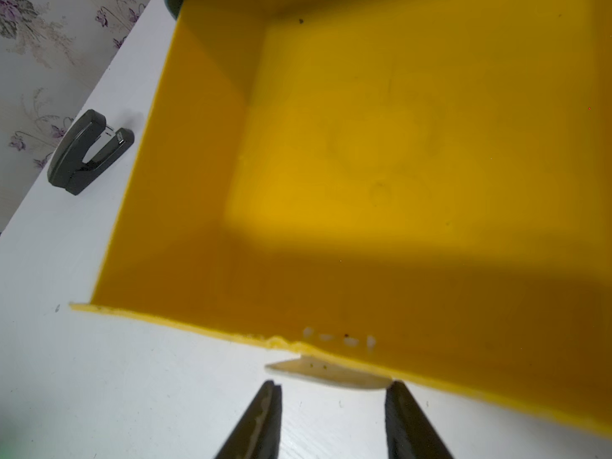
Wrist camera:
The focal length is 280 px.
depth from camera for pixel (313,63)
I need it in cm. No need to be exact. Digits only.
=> 17
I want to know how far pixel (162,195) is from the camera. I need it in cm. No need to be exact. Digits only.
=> 14
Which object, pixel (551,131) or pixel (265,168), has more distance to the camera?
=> pixel (265,168)
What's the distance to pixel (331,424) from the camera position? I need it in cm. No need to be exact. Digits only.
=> 18
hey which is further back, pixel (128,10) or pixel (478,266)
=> pixel (128,10)
